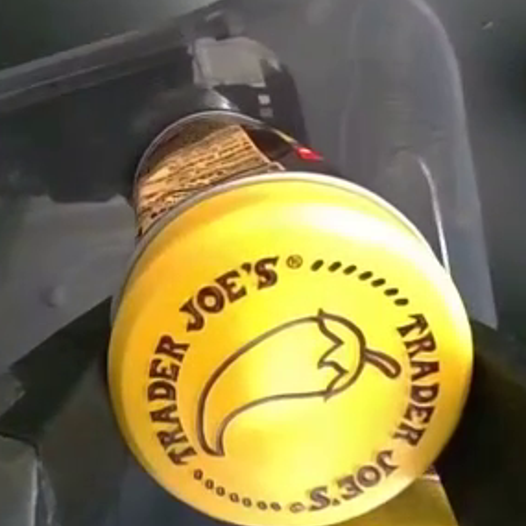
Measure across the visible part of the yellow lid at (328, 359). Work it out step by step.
Actual size ≈ 4.7 cm
Endpoints: (116, 317), (467, 387)
Size in pixels = √((467 − 116)² + (387 − 317)²) = 358 px
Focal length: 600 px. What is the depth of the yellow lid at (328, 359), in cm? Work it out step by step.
Distance = focal length × actual size / size in pixels = 600 × 4.7 / 358 = 7.9 cm
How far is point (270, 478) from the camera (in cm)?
7.9
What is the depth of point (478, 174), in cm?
19.7
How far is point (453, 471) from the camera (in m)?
0.085
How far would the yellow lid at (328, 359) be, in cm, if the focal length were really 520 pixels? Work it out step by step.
Distance = focal length × actual size / size in pixels = 520 × 4.7 / 358 = 6.8 cm
